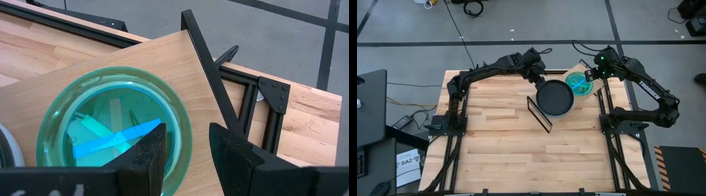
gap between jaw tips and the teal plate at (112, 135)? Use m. ~0.12 meters
